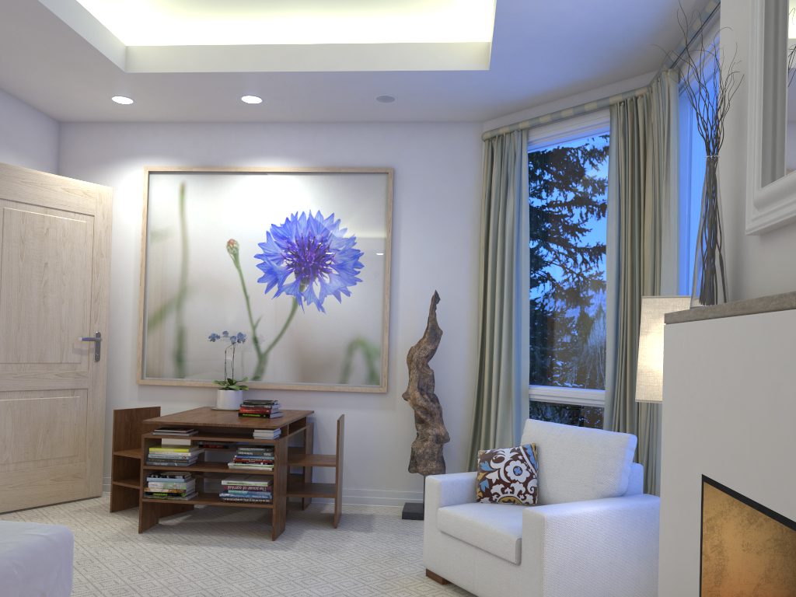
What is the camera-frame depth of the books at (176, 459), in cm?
374.3
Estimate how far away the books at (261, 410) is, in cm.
403.9
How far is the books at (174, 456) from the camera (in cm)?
375.0
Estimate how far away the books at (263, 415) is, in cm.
404.6
